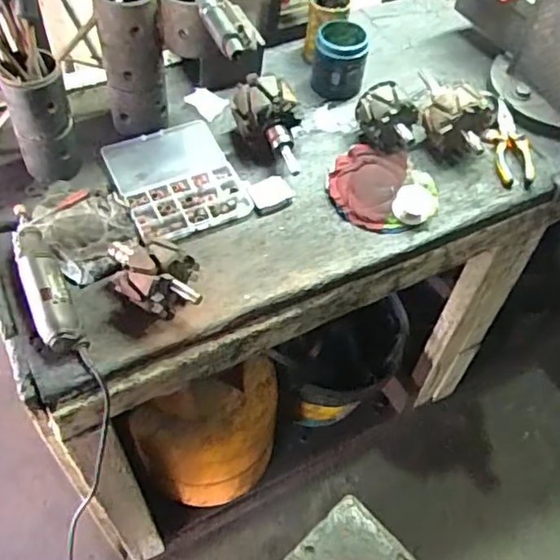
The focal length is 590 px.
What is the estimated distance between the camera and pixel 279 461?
1474mm

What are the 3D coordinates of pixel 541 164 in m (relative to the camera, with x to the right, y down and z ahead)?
(0.454, -0.201, 1.024)

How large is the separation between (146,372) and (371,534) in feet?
1.603

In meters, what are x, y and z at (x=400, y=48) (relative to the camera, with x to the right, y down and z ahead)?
(0.246, -0.472, 1.201)

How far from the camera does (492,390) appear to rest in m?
1.767

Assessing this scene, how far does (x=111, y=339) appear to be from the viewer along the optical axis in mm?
772

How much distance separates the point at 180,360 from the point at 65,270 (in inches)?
8.14

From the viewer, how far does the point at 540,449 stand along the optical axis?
65.86 inches

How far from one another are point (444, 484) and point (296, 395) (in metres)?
0.602

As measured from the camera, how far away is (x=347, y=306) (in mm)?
890

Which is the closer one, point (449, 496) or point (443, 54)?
point (443, 54)

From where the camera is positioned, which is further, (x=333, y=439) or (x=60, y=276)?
(x=333, y=439)

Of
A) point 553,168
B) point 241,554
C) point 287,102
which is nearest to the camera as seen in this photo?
point 287,102

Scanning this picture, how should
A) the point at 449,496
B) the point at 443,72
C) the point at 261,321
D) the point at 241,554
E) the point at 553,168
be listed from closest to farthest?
the point at 261,321
the point at 553,168
the point at 443,72
the point at 241,554
the point at 449,496

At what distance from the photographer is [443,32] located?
1257mm

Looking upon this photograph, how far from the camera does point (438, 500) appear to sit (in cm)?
157.5

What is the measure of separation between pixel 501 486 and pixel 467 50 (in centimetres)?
113.4

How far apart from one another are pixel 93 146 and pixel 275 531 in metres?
1.025

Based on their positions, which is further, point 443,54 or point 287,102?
point 443,54

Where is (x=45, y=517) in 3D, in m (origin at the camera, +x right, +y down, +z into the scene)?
(-0.595, 0.601, 1.494)

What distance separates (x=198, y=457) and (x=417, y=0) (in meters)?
1.097

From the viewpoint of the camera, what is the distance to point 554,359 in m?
1.760

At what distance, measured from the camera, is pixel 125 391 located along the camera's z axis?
752 mm
